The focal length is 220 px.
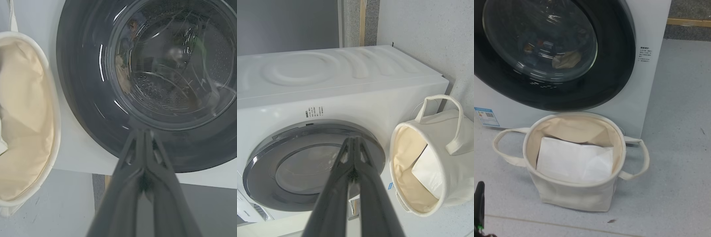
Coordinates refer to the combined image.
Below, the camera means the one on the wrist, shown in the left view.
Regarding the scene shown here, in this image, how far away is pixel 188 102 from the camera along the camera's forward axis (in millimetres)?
531

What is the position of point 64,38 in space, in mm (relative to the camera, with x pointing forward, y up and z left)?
(482, 166, 110)

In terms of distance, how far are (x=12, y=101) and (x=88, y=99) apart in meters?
0.179

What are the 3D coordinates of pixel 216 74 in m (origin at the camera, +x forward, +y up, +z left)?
(0.488, 0.104, -0.227)

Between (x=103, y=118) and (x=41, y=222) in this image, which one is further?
(x=41, y=222)

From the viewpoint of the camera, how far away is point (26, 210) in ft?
2.890

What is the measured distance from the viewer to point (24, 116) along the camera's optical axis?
57.0 centimetres

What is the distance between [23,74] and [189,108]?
0.389m

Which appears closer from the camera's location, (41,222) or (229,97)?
(229,97)

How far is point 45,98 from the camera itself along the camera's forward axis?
1.851 feet

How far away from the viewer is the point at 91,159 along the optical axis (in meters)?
0.598

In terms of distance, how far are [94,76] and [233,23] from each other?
1.059 feet

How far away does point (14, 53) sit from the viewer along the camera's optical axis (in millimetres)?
489

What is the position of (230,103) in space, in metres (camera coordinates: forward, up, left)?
(0.478, 0.035, -0.255)

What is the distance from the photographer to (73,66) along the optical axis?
505 mm

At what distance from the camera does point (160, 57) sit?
530mm

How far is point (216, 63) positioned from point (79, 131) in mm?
373

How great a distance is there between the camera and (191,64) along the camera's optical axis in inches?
20.08

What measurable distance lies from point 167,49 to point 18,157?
1.483ft

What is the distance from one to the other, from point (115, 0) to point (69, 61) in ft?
0.529
